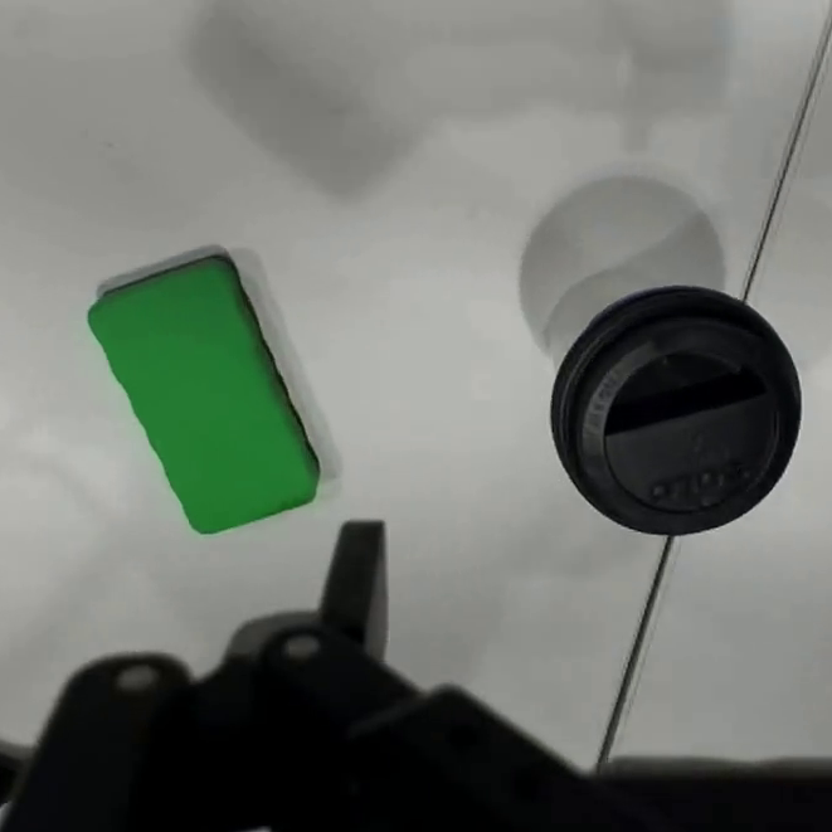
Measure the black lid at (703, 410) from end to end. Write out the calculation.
Physical size ≈ 7.5 cm
Opposite edges: (551, 410), (799, 410)
Size in pixels = 799 − 551 = 248 px
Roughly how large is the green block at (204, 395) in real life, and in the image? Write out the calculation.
Physical size ≈ 10.5 cm
Opposite edges: (153, 274), (256, 518)
Size in pixels = √((256 − 153)² + (518 − 274)²) = 265 px
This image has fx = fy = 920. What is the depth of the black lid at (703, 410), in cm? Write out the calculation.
Distance from the camera = focal length × physical size / size in pixels = 920 × 7.5 / 248 = 27.8 cm
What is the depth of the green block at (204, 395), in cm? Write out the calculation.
Distance from the camera = focal length × physical size / size in pixels = 920 × 10.5 / 265 = 36.5 cm
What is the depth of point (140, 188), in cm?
34.4
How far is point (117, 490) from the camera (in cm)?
39.2
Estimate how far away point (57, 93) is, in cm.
32.9
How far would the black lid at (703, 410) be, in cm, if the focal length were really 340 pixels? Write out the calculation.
Distance from the camera = focal length × physical size / size in pixels = 340 × 7.5 / 248 = 10.3 cm
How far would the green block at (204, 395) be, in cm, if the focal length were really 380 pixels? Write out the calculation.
Distance from the camera = focal length × physical size / size in pixels = 380 × 10.5 / 265 = 15.1 cm
